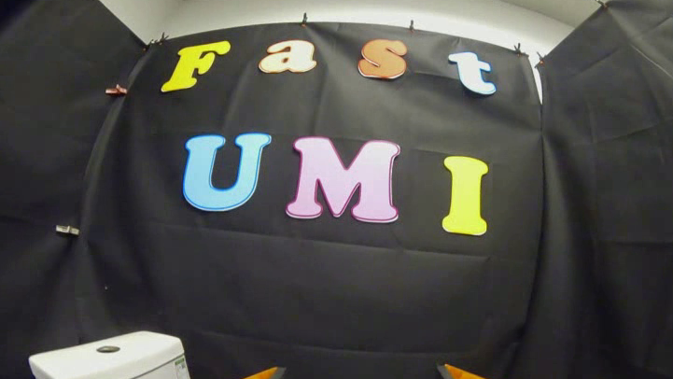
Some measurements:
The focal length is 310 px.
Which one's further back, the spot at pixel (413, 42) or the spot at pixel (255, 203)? spot at pixel (413, 42)
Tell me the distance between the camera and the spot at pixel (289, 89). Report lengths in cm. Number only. 108.6
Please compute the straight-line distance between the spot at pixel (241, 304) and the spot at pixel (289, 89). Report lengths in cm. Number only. 86.6
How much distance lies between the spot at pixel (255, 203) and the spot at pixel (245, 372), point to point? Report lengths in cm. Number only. 61.4
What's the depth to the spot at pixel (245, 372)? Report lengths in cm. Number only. 75.9
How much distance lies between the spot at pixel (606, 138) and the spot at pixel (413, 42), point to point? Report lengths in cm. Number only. 88.3
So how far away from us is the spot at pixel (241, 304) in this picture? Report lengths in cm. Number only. 82.4
